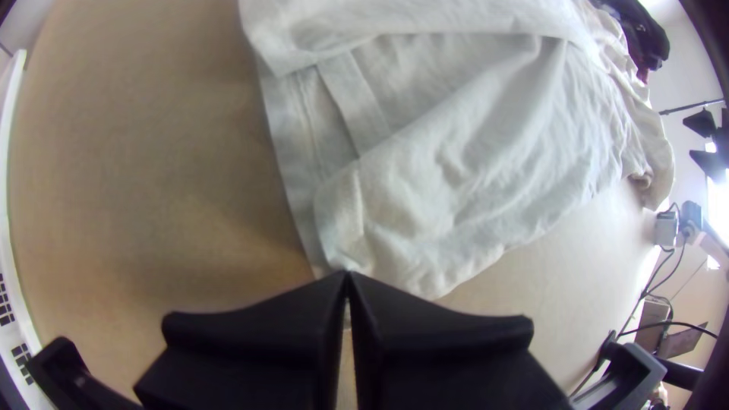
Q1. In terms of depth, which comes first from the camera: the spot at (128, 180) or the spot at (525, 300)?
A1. spot at (128, 180)

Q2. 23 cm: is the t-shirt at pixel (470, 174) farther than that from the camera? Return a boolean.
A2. false

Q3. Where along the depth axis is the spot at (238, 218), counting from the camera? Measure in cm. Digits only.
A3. 11.6

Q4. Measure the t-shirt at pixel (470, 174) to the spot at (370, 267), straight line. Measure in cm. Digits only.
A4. 7.3

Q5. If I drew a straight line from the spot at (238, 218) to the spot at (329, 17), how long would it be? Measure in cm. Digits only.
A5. 11.4

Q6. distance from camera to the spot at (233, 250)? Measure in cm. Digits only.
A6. 11.5

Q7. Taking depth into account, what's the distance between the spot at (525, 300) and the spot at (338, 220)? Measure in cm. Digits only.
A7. 14.6

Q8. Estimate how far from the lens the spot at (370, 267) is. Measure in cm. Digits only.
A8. 12.4

